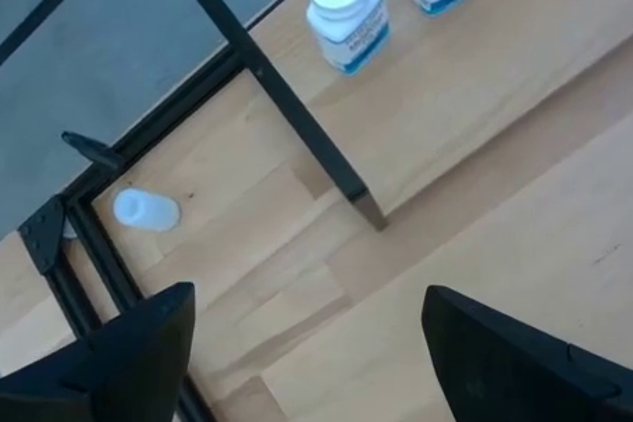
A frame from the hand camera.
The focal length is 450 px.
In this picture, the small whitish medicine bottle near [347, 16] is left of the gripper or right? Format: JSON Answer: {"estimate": "right"}
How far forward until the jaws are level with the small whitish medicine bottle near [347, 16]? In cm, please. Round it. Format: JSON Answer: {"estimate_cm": 22}
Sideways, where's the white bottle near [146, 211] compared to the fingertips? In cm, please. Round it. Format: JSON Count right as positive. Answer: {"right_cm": -12}
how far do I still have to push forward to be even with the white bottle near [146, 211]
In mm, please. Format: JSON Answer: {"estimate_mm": 280}
